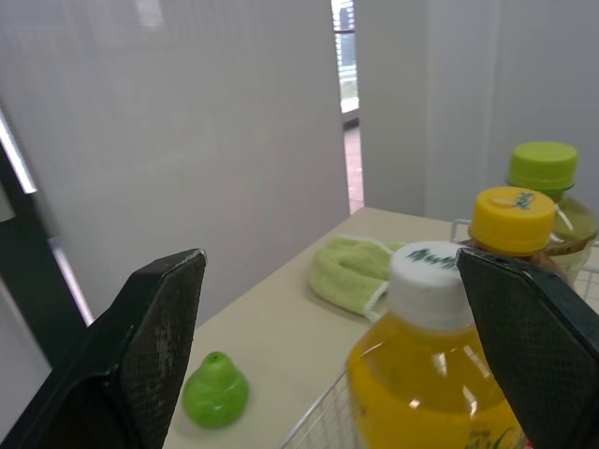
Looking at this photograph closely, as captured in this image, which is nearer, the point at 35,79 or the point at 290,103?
the point at 35,79

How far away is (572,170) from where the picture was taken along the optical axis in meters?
0.188

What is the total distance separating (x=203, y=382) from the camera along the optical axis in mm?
397

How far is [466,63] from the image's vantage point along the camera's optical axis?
2.732 feet

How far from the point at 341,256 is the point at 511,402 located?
49.3 cm

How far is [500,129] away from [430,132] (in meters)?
0.156

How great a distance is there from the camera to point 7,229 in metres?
0.475

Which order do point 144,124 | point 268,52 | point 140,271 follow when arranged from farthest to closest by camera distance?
1. point 268,52
2. point 144,124
3. point 140,271

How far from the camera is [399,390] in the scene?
0.112m

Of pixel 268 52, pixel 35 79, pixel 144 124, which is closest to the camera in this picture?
pixel 35 79

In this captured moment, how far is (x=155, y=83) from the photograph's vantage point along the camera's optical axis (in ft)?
1.913

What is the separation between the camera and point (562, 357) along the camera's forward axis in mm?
62

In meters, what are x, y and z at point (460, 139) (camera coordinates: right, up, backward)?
(0.389, 0.212, -0.904)

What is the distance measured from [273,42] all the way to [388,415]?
29.74 inches

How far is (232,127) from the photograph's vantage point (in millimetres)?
712

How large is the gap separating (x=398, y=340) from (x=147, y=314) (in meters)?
0.081

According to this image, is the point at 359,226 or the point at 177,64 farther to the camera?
the point at 359,226

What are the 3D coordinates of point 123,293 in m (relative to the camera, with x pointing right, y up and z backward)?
(-0.034, -0.013, -0.070)

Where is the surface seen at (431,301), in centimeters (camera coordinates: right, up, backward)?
(3.7, -2.2, -10.5)

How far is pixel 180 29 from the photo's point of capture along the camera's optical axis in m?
0.589

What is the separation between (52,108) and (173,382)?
552 millimetres

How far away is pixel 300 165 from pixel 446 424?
777mm

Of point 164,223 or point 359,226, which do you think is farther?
point 359,226
